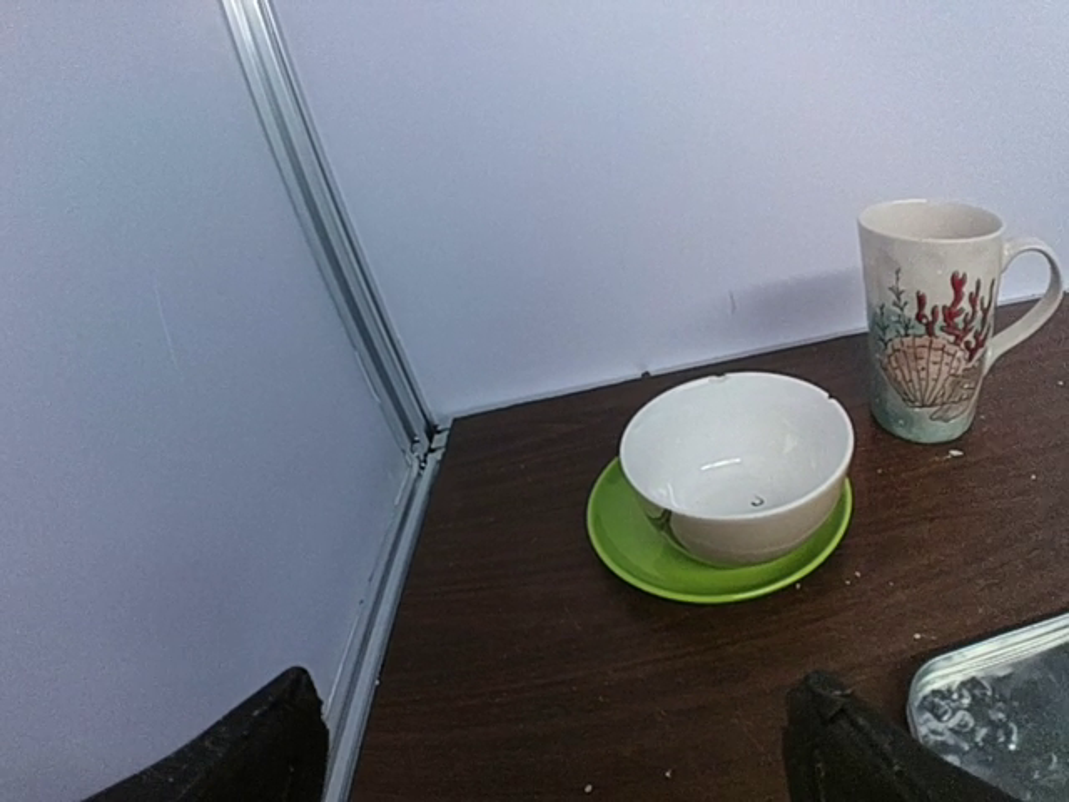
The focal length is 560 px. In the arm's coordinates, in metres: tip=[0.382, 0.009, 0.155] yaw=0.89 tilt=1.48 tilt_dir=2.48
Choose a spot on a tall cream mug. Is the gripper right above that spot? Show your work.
Tall cream mug: at (936, 318)
Where the gripper would land: below the image
Gap right in the image ≈ 0.206 m
Gap up in the image ≈ 0.198 m
Image right, in the arm's axes = (cos(yaw), sin(yaw)) = (cos(0.89), sin(0.89)) = (0.629, 0.777)
Image up, in the arm's axes = (-sin(yaw), cos(yaw)) = (-0.777, 0.629)
Move = gap right · image right + gap up · image up = 0.206 · (0.629, 0.777) + 0.198 · (-0.777, 0.629) = (-0.024, 0.285) m
Target = tip + move = (0.382, 0.009) + (-0.024, 0.285) = (0.358, 0.294) m
Distance to move = √((-0.024)² + 0.285²) = 0.286 m
Lined up (within 0.02 m)? 0.286 ≥ 0.02, so no
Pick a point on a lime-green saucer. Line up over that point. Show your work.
Lime-green saucer: at (635, 552)
Where the gripper would land: below the image
Gap right in the image ≈ 0.011 m
Gap up in the image ≈ 0.165 m
Image right, in the arm's axes = (cos(yaw), sin(yaw)) = (cos(0.89), sin(0.89)) = (0.629, 0.777)
Image up, in the arm's axes = (-sin(yaw), cos(yaw)) = (-0.777, 0.629)
Move = gap right · image right + gap up · image up = 0.011 · (0.629, 0.777) + 0.165 · (-0.777, 0.629) = (-0.121, 0.112) m
Target = tip + move = (0.382, 0.009) + (-0.121, 0.112) = (0.261, 0.121) m
Distance to move = √((-0.121)² + 0.112²) = 0.165 m
Lined up to begin with (within 0.02 m)? 0.165 ≥ 0.02, so no
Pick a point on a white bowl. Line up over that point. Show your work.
White bowl: at (735, 460)
Where the gripper would land: below the image
Gap right in the image ≈ 0.079 m
Gap up in the image ≈ 0.206 m
Image right, in the arm's axes = (cos(yaw), sin(yaw)) = (cos(0.89), sin(0.89)) = (0.629, 0.777)
Image up, in the arm's axes = (-sin(yaw), cos(yaw)) = (-0.777, 0.629)
Move = gap right · image right + gap up · image up = 0.079 · (0.629, 0.777) + 0.206 · (-0.777, 0.629) = (-0.110, 0.191) m
Target = tip + move = (0.382, 0.009) + (-0.110, 0.191) = (0.272, 0.200) m
Distance to move = √((-0.110)² + 0.191²) = 0.220 m
Lined up to begin with (within 0.02 m)? 0.220 ≥ 0.02, so no
